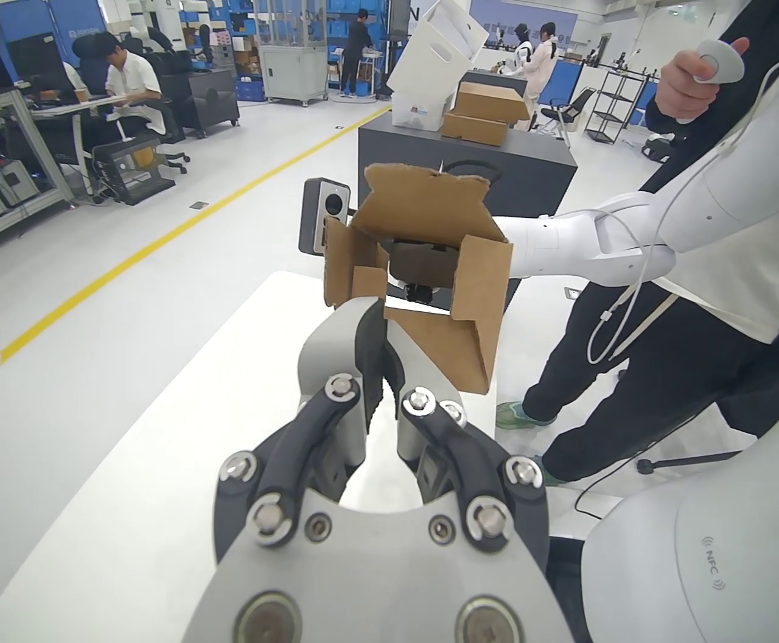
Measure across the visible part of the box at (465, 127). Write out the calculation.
Actual span ≈ 21.3 cm
Edge pixels: (443, 123), (506, 135)
Span in pixels = sqrt((506 - 443)^2 + (135 - 123)^2) = 64 px
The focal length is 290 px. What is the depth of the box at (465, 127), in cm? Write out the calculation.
Depth = focal length * actual span / span in pixels = 290 * 21.3 / 64 = 96.5 cm
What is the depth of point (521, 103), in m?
0.88
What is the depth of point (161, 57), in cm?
292.4
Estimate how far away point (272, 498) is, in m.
0.06
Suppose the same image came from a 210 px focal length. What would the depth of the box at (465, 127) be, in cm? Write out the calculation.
Depth = focal length * actual span / span in pixels = 210 * 21.3 / 64 = 69.9 cm
